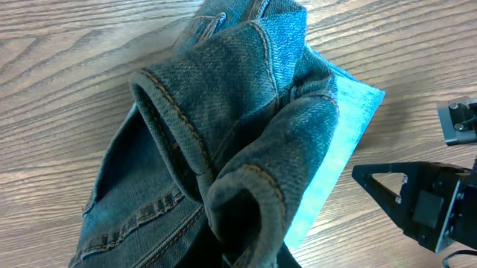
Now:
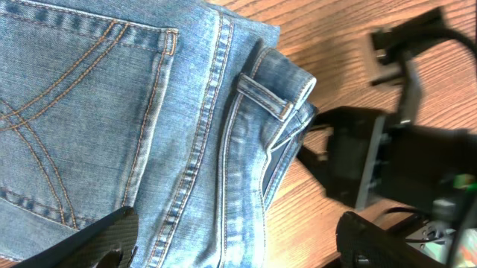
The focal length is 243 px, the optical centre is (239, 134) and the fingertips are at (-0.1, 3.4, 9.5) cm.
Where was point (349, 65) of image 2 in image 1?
[428, 121]
